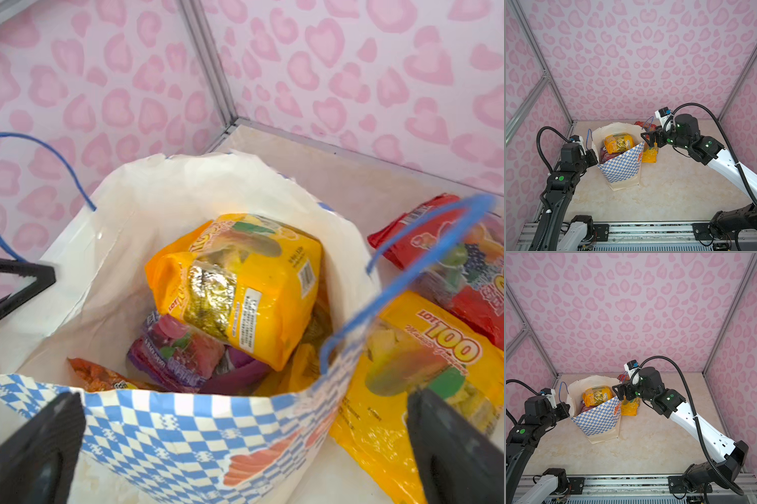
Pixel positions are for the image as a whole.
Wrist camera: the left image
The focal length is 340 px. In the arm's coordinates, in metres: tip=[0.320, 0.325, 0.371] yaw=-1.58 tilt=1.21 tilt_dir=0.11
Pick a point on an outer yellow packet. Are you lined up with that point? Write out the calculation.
Outer yellow packet: at (438, 358)
Spot straight below the gripper: (338, 501)
Error right in the image ≈ 0.126 m
Error up in the image ≈ 0.105 m
Image right, in the arm's axes = (cos(yaw), sin(yaw)) = (cos(-1.58), sin(-1.58)) = (-0.009, -1.000)
Image up, in the arm's axes = (-sin(yaw), cos(yaw)) = (1.000, -0.009)
Move = error right × image right + error up × image up = 0.126 × (-0.009, -1.000) + 0.105 × (1.000, -0.009) = (0.104, -0.127) m
New position = tip + move = (0.320, 0.325) + (0.104, -0.127) = (0.424, 0.198) m
Length of the move = √(0.104² + (-0.127)²) = 0.164 m
Lined up (within 0.02 m)? 0.164 ≥ 0.02, so no
